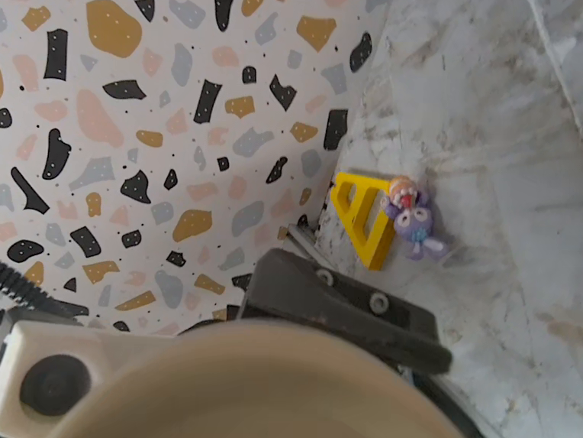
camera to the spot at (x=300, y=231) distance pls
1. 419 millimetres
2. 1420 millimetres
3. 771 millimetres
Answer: 3
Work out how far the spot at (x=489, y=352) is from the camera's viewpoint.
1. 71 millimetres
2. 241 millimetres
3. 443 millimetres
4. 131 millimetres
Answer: 3
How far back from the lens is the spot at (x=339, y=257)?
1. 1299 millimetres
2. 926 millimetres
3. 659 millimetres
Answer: 3
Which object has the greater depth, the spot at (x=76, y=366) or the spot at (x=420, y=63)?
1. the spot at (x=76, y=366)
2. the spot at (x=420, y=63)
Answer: 2
